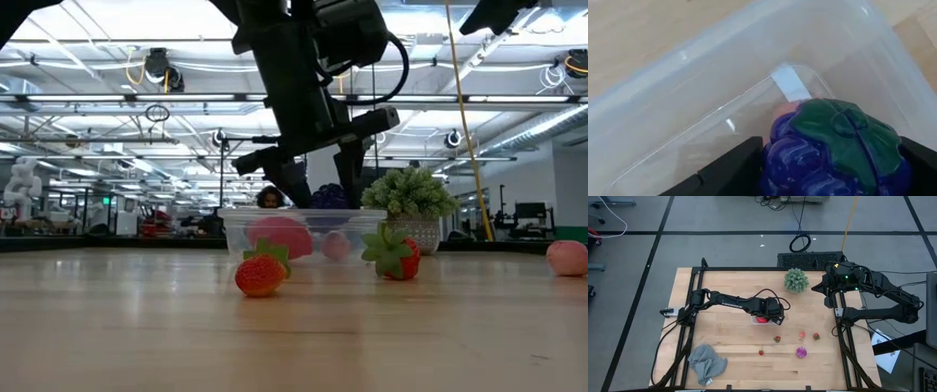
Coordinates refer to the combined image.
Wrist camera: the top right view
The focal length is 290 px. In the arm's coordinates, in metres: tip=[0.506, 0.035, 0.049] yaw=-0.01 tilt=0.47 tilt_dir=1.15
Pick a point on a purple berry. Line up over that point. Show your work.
Purple berry: at (833, 172)
Going straight down, the gripper lands at: (830, 151)
Gap right in the image ~ -0.009 m
Gap up in the image ~ -0.002 m
Image right, in the arm's axes = (cos(yaw), sin(yaw)) = (cos(-0.01), sin(-0.01)) = (1.000, -0.010)
Image up, in the arm's axes = (-sin(yaw), cos(yaw)) = (0.010, 1.000)
Move = gap right * image right + gap up * image up = -0.009 * (1.000, -0.010) + (-0.002) * (0.010, 1.000) = (-0.009, -0.002) m
New position = tip + move = (0.506, 0.035) + (-0.009, -0.002) = (0.497, 0.033) m
Length of the move = sqrt((-0.009)**2 + (-0.002)**2) = 0.009 m
Lined up before the move (within 0.02 m)? 0.009 < 0.02, so yes
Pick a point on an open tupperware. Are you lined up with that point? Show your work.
Open tupperware: at (650, 108)
Going straight down, the gripper lands at: (830, 151)
Gap right in the image ~ -0.080 m
Gap up in the image ~ 0.019 m
Image right, in the arm's axes = (cos(yaw), sin(yaw)) = (cos(-0.01), sin(-0.01)) = (1.000, -0.010)
Image up, in the arm's axes = (-sin(yaw), cos(yaw)) = (0.010, 1.000)
Move = gap right * image right + gap up * image up = -0.080 * (1.000, -0.010) + 0.019 * (0.010, 1.000) = (-0.080, 0.020) m
New position = tip + move = (0.506, 0.035) + (-0.080, 0.020) = (0.426, 0.055) m
Length of the move = sqrt((-0.080)**2 + 0.020**2) = 0.082 m
Lined up (within 0.02 m)? 0.082 >= 0.02, so no
